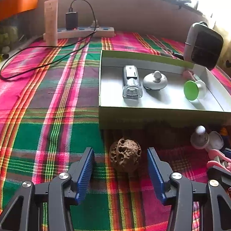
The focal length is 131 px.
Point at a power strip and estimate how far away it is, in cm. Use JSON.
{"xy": [86, 32], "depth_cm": 35.7}
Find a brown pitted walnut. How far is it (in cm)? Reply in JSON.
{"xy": [125, 158], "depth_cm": 10.2}
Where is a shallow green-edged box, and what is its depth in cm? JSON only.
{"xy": [162, 117], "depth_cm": 13.5}
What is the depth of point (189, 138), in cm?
15.1
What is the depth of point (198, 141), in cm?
13.5
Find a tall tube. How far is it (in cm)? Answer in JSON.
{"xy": [51, 22], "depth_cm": 24.2}
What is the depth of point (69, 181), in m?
0.072
